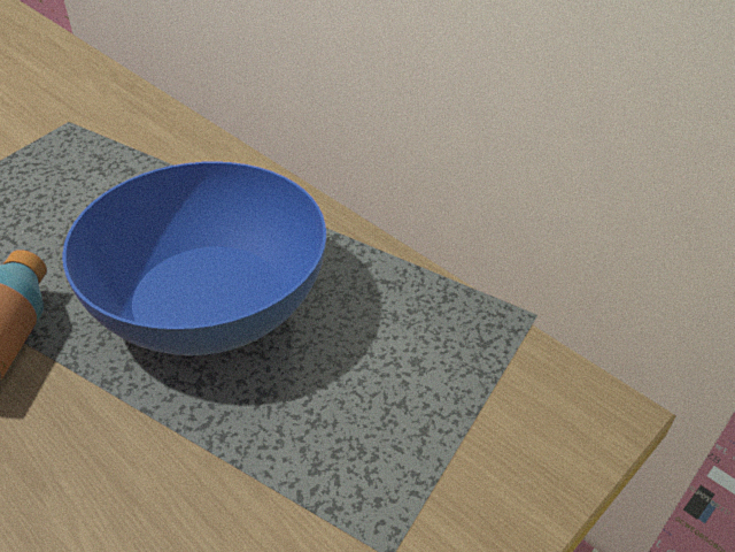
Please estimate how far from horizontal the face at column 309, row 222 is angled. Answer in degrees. 73 degrees
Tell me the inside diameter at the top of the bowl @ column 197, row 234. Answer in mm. 188 mm
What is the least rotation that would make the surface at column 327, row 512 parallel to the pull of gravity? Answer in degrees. 90 degrees
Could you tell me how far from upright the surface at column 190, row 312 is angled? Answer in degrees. 90 degrees
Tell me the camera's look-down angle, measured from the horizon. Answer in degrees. 43 degrees
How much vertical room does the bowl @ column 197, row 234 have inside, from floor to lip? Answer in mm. 64 mm
